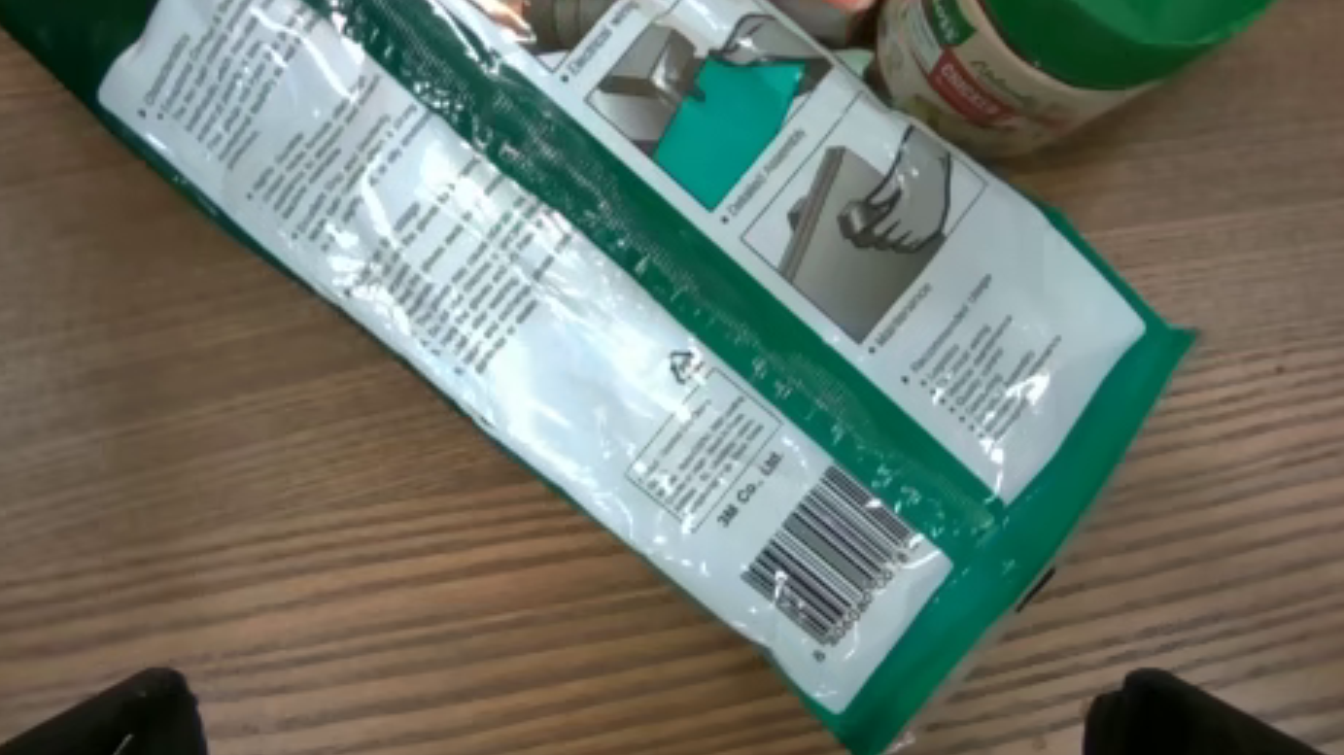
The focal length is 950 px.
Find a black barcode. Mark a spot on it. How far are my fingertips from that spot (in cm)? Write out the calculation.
Where the fingertips would meet: at (652, 719), depth ≈ 9.5 cm
Black barcode: at (829, 558), depth ≈ 23.1 cm
Ahead = object depth - fingertip depth = 23.1 - 9.5 = 13.6 cm
Right of the fingertips ≈ 4.2 cm
Down from the fingertips ≈ 0.9 cm
Distance = √(ahead² + right² + down²) = √(13.6² + 4.2² + 0.9²) = 14.3 cm
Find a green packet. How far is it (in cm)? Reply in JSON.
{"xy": [806, 351], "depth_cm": 22.4}
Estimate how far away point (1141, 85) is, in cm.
21.8
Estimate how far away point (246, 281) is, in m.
0.248
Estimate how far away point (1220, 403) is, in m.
0.285
